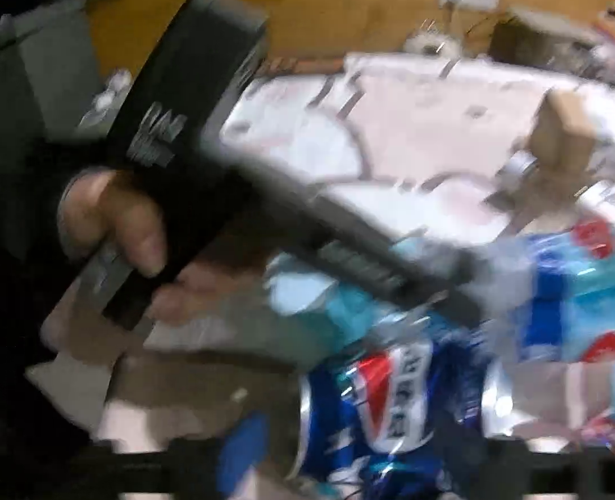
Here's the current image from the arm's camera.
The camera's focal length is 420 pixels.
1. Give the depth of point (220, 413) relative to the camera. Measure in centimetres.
22.6 centimetres
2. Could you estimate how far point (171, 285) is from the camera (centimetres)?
19.2 centimetres
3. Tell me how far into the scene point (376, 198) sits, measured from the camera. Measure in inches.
13.9 inches
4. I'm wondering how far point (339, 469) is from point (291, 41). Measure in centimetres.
123.0 centimetres
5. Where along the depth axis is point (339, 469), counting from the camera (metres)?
0.151 metres
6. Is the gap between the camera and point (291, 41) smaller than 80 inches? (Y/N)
Y
